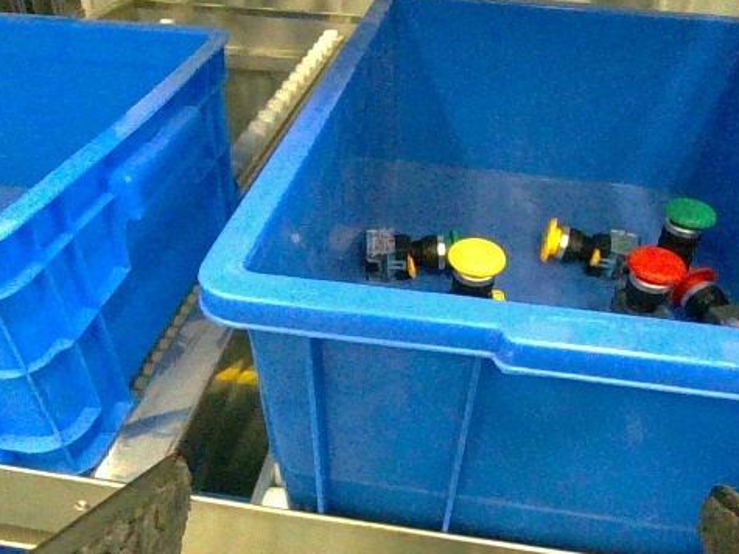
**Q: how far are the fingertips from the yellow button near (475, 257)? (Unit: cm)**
34.3

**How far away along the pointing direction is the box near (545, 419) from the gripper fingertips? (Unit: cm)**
12.7

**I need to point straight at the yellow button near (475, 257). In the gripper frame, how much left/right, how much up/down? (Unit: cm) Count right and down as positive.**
[5.3, 8.9]

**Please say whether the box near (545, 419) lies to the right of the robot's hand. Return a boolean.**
True

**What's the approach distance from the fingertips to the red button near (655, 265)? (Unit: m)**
0.345

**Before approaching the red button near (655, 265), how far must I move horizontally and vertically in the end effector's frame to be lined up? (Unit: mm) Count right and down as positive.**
[188, 102]

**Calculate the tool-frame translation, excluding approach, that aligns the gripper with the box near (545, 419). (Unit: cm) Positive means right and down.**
[5.6, 8.0]

